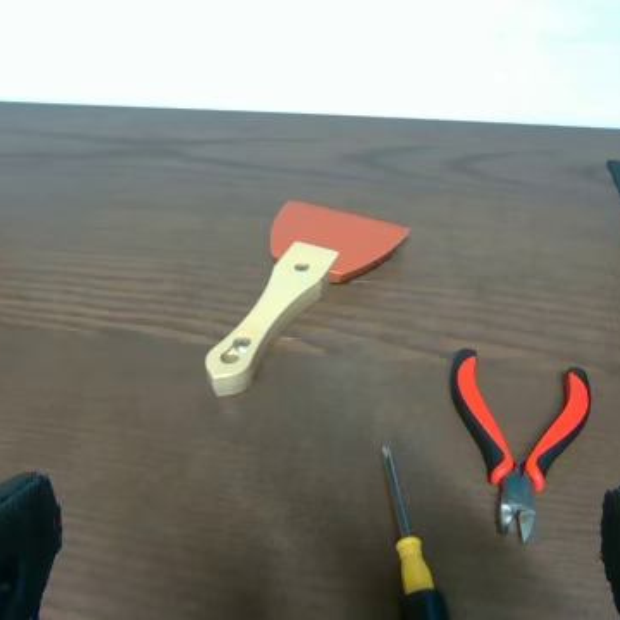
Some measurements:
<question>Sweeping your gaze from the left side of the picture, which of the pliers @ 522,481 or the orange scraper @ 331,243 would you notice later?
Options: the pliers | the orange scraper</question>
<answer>the pliers</answer>
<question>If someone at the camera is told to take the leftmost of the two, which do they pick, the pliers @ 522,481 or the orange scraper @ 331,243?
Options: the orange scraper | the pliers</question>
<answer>the orange scraper</answer>
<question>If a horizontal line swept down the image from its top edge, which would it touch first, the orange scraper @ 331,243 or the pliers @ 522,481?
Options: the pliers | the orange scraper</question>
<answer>the orange scraper</answer>
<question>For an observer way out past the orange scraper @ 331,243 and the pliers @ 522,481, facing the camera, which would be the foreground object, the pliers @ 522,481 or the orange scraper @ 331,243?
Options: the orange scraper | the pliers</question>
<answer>the orange scraper</answer>
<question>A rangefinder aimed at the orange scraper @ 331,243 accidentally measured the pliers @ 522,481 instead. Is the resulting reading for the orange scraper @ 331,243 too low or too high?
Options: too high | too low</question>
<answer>too low</answer>
